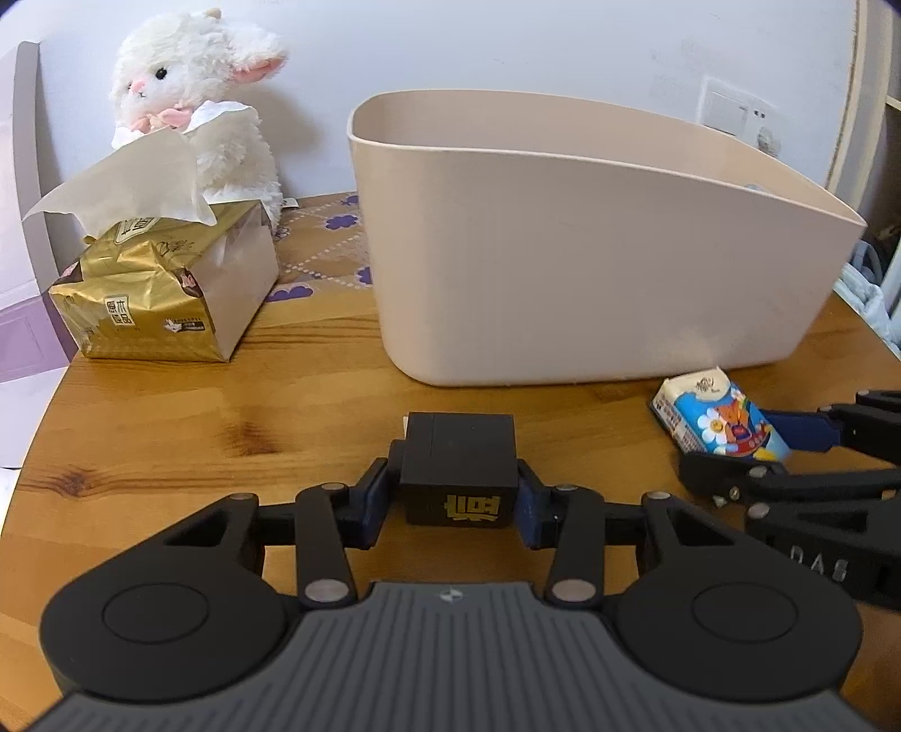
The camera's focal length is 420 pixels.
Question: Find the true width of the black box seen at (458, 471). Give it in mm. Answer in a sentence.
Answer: The black box seen at (458, 471) is approximately 37 mm in width.

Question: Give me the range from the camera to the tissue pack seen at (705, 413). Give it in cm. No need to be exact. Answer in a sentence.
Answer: In camera coordinates, the tissue pack seen at (705, 413) has a depth of 17 cm.

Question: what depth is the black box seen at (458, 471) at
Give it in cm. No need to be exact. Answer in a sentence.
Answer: The black box seen at (458, 471) appears at a camera distance of 13 cm.

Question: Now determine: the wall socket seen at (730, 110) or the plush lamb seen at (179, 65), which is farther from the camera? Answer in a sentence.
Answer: Of the two, the wall socket seen at (730, 110) and the plush lamb seen at (179, 65), the farther is the wall socket.

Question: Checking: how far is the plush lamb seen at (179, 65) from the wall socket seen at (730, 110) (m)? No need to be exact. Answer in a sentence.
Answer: The actual distance between the plush lamb seen at (179, 65) and the wall socket seen at (730, 110) is close to 0.62 m.

